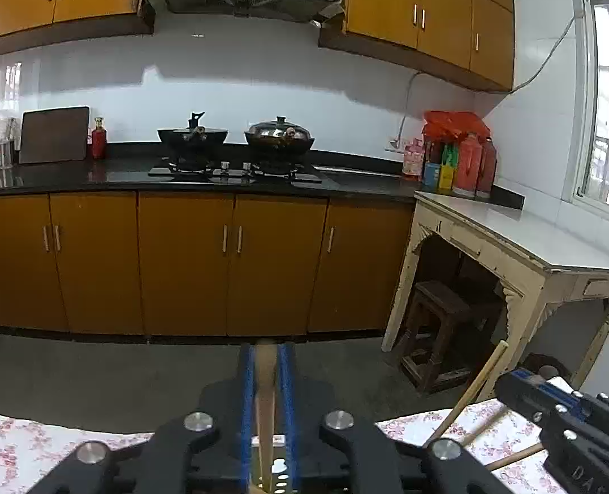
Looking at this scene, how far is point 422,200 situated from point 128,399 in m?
1.445

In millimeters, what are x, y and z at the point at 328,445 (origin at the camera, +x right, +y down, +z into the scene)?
(7, 46, 72)

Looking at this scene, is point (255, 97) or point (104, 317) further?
point (255, 97)

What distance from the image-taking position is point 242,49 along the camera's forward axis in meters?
1.609

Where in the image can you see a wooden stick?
(267, 410)

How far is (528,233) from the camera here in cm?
109.0

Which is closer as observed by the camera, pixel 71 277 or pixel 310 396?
pixel 310 396

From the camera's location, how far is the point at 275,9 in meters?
1.433

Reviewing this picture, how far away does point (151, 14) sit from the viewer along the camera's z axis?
4.297 feet

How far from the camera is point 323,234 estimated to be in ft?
4.827

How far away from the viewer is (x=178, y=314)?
1438 millimetres

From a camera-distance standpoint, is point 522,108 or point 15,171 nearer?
point 15,171

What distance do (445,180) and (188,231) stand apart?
1465 mm

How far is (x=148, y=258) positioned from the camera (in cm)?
130.6

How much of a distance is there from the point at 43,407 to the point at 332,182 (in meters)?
1.556

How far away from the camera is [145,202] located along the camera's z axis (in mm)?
1223

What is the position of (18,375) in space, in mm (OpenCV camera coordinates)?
(-1200, 532, 1026)

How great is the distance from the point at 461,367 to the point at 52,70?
2.615 m
